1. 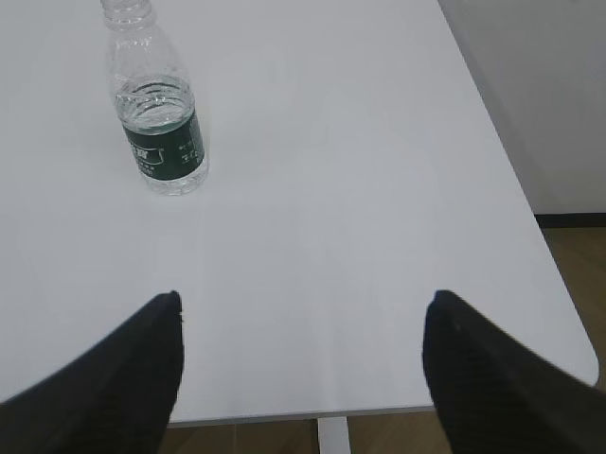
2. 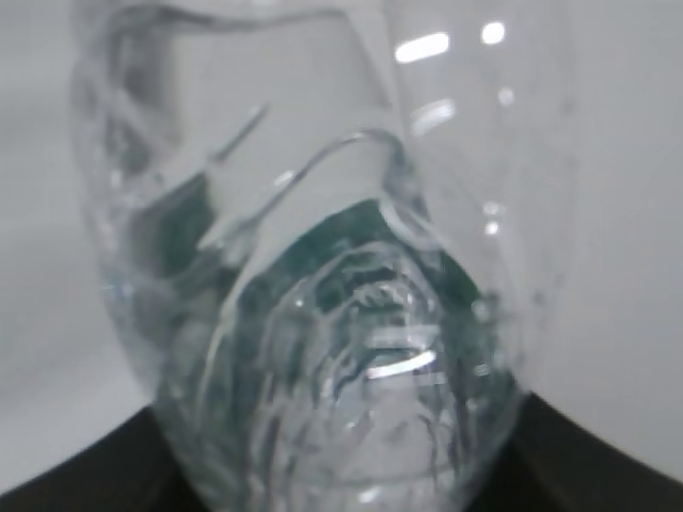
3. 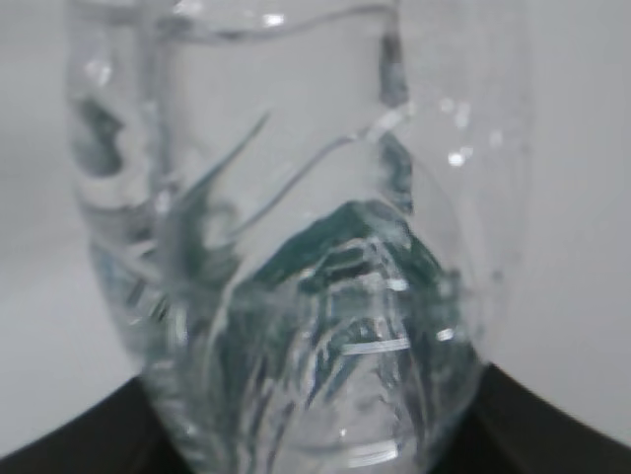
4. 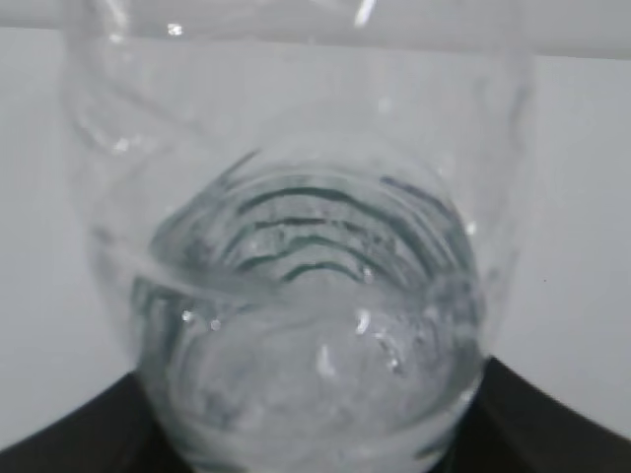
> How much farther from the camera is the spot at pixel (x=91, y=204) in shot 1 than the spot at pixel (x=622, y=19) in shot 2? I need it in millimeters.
83mm
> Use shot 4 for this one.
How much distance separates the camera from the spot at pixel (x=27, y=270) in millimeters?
Around 249mm
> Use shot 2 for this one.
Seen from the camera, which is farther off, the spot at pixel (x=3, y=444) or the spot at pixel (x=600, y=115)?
The spot at pixel (x=600, y=115)
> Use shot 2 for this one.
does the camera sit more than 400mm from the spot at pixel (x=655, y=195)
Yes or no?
No
